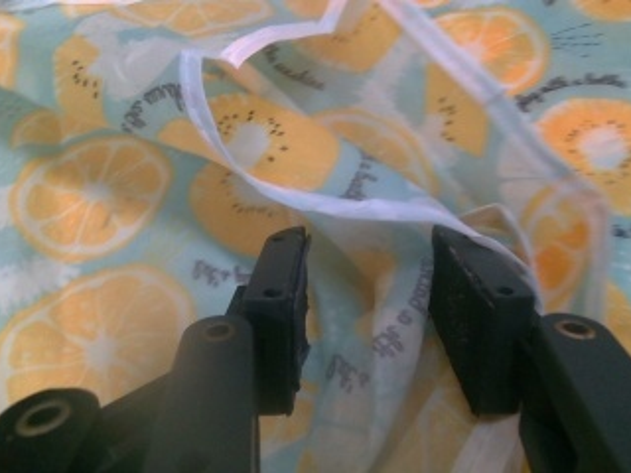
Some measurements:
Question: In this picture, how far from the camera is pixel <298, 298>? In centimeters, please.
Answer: 7.9cm

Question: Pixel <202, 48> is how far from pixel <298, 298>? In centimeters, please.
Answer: 10.5cm

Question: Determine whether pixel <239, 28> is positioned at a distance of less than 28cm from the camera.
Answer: yes

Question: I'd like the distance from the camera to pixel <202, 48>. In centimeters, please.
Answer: 14.4cm

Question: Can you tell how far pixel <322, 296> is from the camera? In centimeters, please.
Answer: 9.5cm

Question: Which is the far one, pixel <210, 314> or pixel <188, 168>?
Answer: pixel <188, 168>

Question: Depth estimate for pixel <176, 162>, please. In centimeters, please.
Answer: 12.8cm

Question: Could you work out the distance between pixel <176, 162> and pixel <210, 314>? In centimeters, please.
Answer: 5.5cm

